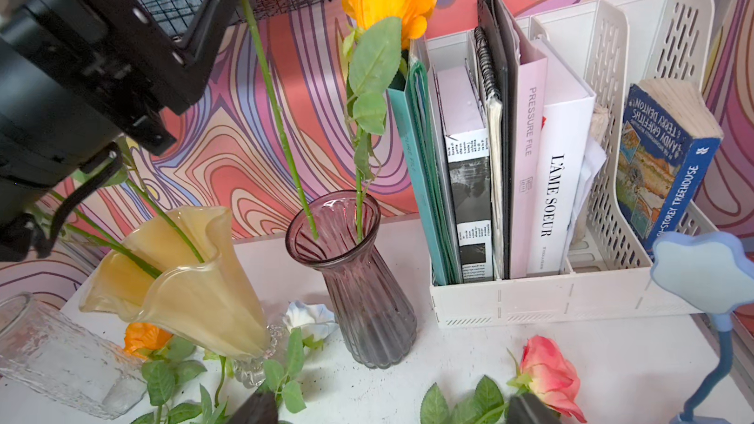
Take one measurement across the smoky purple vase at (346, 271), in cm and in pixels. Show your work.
Actual span ~ 22.2 cm
Edge pixels: (322, 196), (379, 368)
Span in the image = sqrt((379 - 322)**2 + (368 - 196)**2) = 181 px
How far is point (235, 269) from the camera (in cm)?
35.9
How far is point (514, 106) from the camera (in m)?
0.24
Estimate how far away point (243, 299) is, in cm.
37.6
